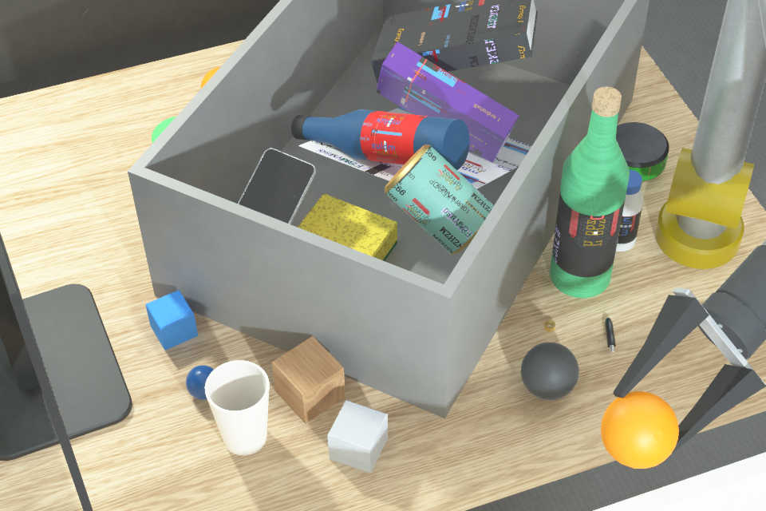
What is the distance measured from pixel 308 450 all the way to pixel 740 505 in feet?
1.563

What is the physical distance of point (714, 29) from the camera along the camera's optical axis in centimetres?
328.0

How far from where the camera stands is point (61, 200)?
1799mm

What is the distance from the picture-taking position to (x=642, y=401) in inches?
50.77

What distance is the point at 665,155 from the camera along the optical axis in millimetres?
1797

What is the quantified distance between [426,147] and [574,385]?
319mm

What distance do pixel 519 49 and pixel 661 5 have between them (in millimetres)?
1772

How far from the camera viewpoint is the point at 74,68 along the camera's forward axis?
2.004 m

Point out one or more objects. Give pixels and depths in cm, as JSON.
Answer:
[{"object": "cube", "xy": [309, 379], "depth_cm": 153.5}, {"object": "cup", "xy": [239, 394], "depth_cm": 153.6}]

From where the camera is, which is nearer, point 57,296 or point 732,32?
point 732,32

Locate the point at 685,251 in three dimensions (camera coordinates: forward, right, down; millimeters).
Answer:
(1690, 375, -5)

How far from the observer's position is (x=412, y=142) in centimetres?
157.8

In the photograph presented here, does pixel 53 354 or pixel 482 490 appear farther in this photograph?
pixel 53 354

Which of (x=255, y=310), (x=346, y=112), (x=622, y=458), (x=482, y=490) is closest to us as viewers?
(x=622, y=458)

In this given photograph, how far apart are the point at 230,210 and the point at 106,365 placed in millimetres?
271

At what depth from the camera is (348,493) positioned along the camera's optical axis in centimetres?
150.6

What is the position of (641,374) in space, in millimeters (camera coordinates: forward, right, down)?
(1303, 246, 113)

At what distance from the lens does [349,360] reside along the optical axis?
1.580 meters
